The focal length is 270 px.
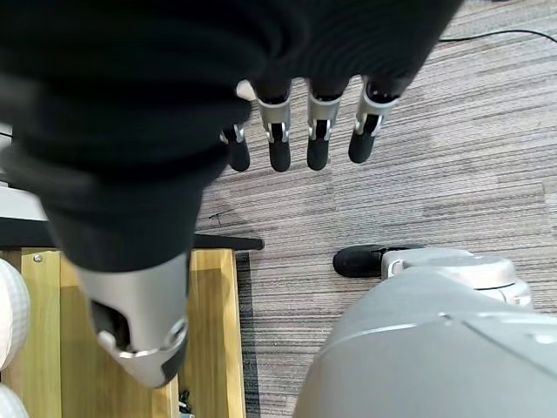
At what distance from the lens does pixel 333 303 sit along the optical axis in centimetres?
58.6

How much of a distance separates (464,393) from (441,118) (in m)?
0.62

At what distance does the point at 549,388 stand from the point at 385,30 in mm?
96

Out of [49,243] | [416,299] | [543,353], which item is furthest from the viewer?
[49,243]

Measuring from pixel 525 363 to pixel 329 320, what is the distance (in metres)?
0.54

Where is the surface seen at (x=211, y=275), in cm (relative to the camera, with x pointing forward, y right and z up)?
(56.5, -11.0, -10.9)

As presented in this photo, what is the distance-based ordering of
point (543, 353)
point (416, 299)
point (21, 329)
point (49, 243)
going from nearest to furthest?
1. point (543, 353)
2. point (416, 299)
3. point (21, 329)
4. point (49, 243)

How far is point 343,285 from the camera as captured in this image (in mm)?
583

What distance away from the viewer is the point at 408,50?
0.07 meters

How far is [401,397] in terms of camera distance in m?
0.07

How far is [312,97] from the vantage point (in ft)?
0.43

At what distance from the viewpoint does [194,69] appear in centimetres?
4.8

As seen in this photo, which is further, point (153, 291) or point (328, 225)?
point (328, 225)

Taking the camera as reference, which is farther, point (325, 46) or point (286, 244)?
point (286, 244)

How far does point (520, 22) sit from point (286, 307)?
73.7 cm

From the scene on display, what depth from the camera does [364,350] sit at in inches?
4.00

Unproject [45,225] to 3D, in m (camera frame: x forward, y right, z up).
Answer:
(0.226, -0.179, -0.002)

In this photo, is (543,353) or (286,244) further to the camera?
(286,244)

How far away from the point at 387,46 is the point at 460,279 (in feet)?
0.89

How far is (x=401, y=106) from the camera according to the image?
57.7 centimetres

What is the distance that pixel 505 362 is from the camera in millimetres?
80

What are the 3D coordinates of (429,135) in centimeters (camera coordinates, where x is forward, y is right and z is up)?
(55.3, 33.1, 17.4)

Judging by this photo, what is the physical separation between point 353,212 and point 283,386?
409 millimetres
